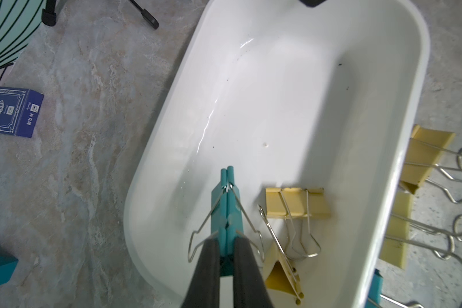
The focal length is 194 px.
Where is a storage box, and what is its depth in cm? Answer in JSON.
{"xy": [251, 81], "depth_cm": 21.2}
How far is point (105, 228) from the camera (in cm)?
21.8
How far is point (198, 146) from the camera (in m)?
0.21
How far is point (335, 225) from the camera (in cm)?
15.0
